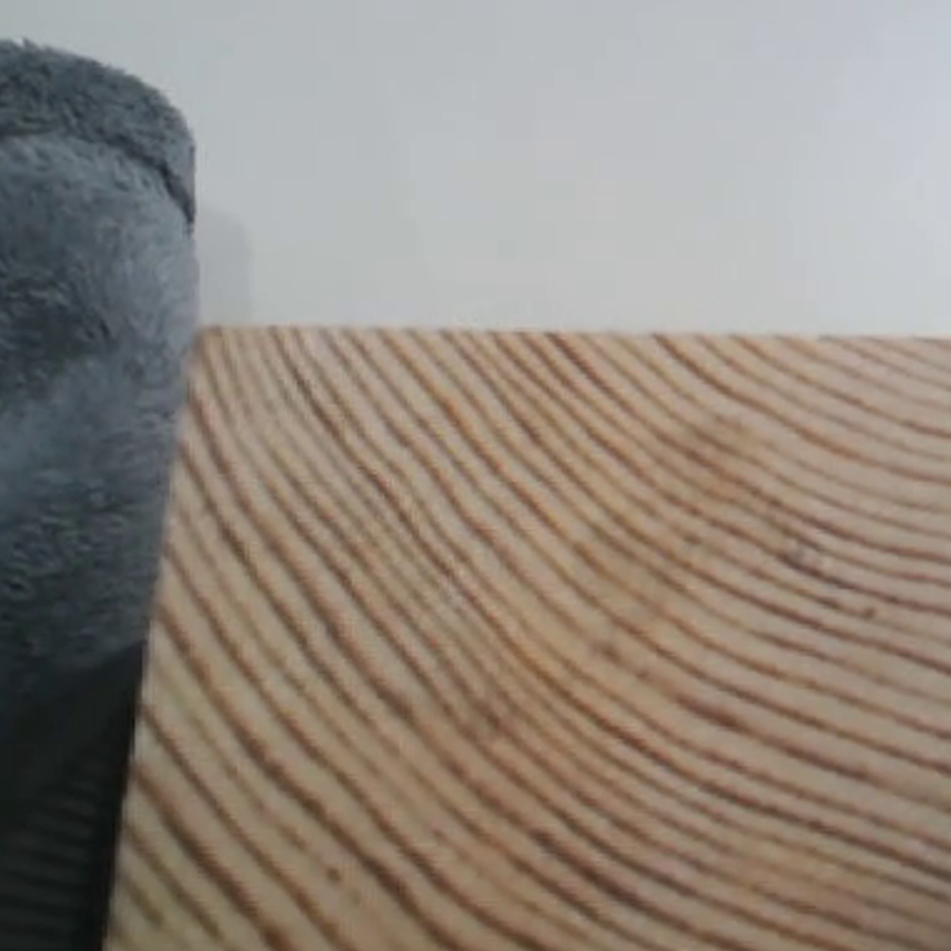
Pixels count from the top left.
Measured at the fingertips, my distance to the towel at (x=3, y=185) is 0.120 m.
